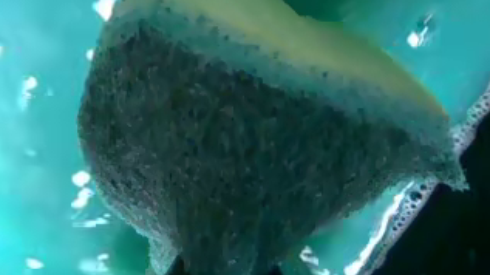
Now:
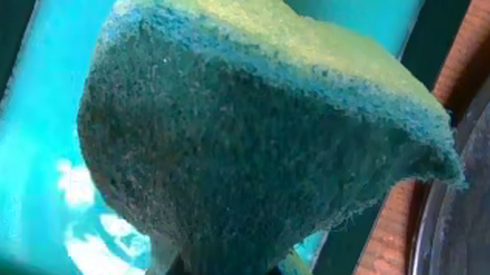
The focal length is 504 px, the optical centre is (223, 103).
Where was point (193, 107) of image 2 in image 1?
moved
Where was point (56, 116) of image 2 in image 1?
out of view
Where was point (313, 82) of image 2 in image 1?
moved
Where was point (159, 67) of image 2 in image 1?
moved
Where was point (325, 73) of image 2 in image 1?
moved
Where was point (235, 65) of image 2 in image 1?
moved
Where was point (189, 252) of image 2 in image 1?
on the gripper
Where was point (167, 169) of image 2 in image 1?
on the gripper
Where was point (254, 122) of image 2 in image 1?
moved
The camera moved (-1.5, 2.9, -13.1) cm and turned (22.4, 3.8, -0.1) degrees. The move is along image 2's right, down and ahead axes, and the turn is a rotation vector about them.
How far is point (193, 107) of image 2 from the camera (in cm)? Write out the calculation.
In image 1: it moved, so can't triangulate
Estimated depth ≈ 7.8 cm
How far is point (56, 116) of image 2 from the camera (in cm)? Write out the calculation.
In image 1: out of view, so can't triangulate
Estimated depth ≈ 24.4 cm
